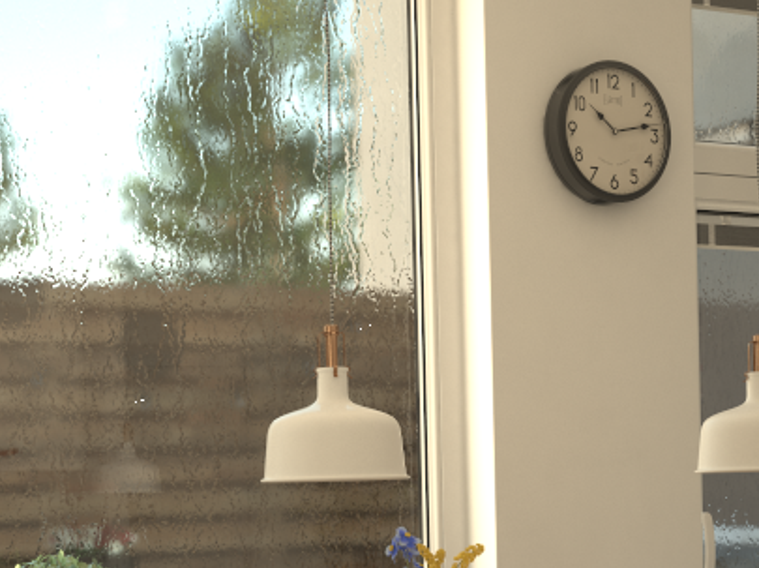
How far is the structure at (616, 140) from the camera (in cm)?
437.3
